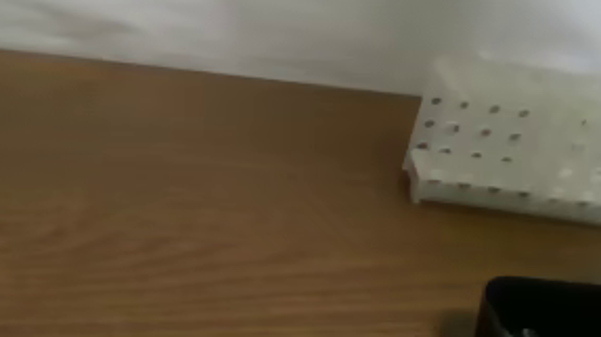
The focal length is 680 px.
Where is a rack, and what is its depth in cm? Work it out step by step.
Pixel: (551, 145)
Opposite edges: (545, 216), (565, 72)
Apparent size = √((565 − 545)² + (216 − 72)²) = 145 px
True size ≈ 10.3 cm
Depth = focal length × true size / apparent size = 680 × 10.3 / 145 = 48.3 cm
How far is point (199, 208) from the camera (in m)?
0.441
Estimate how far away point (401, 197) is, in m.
0.489
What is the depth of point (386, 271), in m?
0.413
